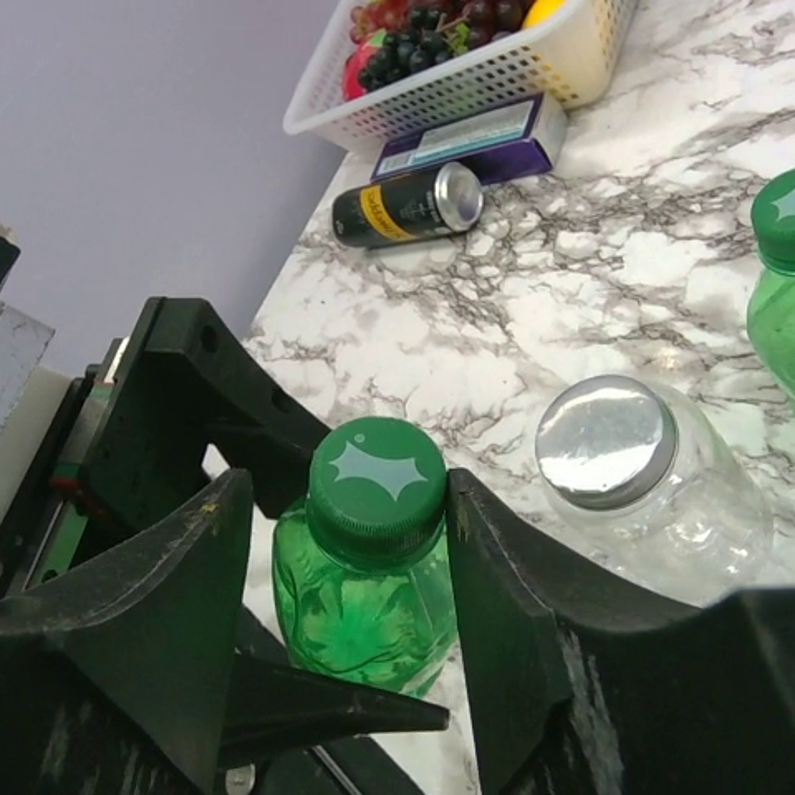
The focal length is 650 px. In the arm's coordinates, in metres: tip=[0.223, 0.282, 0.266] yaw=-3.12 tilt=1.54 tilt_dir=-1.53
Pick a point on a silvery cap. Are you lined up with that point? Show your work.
Silvery cap: pixel (605, 439)
Where the gripper would land if lowered straight down: (347, 487)
Error right in the image ≈ 0.024 m
Error up in the image ≈ 0.062 m
Image right, in the arm's axes = (cos(yaw), sin(yaw)) = (cos(-3.12), sin(-3.12)) = (-1.000, -0.022)
Image up, in the arm's axes = (-sin(yaw), cos(yaw)) = (0.022, -1.000)
Move = error right * image right + error up * image up = 0.024 * (-1.000, -0.022) + 0.062 * (0.022, -1.000) = (-0.023, -0.063) m
New position = tip + move = (0.223, 0.282) + (-0.023, -0.063) = (0.200, 0.219) m
Distance to move = sqrt((-0.023)^2 + (-0.063)^2) = 0.067 m
Lined up (within 0.02 m)? 0.067 >= 0.02, so no
